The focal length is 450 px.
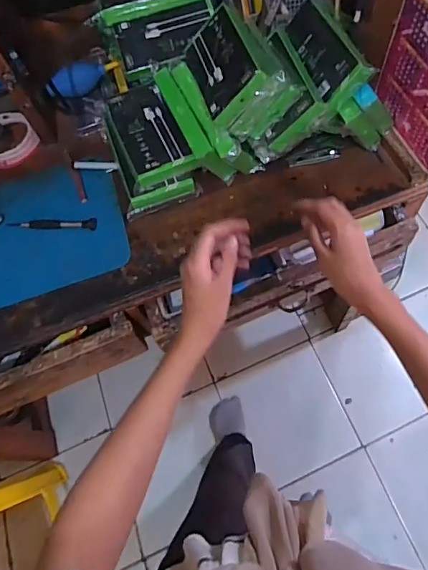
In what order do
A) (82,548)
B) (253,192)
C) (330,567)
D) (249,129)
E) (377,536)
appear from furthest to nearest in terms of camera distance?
(377,536), (253,192), (249,129), (82,548), (330,567)

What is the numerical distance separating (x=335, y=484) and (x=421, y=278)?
24.61 inches

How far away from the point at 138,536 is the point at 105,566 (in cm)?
85.9

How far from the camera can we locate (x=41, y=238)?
63.3 centimetres

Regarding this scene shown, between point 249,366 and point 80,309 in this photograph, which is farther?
point 249,366

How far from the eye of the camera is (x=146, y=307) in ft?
2.061

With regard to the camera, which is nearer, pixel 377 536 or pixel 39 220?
pixel 39 220

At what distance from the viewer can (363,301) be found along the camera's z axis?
17.91 inches

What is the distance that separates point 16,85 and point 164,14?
0.243m

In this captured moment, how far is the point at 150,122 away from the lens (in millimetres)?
608

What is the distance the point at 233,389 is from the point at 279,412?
13.3 cm

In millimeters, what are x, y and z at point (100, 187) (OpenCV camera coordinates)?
(-164, -146, 647)

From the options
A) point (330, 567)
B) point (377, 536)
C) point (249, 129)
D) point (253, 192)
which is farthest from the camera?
point (377, 536)

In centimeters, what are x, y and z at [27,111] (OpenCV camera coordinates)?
(-26.3, -24.8, 61.4)

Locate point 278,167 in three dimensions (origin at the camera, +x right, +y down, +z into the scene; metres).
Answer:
(0.095, -0.175, 0.631)

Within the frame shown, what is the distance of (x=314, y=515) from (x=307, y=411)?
76.2 cm

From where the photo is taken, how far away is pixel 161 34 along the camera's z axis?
0.623m

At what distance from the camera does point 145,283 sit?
1.963 feet

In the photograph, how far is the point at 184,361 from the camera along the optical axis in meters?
0.462

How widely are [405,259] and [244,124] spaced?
1010 millimetres

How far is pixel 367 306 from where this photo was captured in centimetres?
45.3

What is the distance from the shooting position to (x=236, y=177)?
629 millimetres

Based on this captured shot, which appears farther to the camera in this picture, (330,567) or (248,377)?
(248,377)
